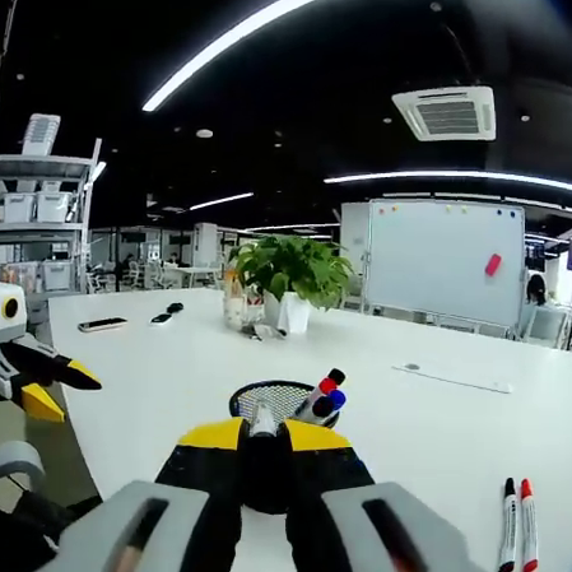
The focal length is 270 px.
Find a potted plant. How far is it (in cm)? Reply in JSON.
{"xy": [300, 274], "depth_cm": 71.7}
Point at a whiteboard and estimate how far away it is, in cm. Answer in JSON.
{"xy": [432, 249], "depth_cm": 112.9}
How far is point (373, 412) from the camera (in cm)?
35.3
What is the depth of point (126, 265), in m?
5.650
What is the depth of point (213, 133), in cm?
304.2
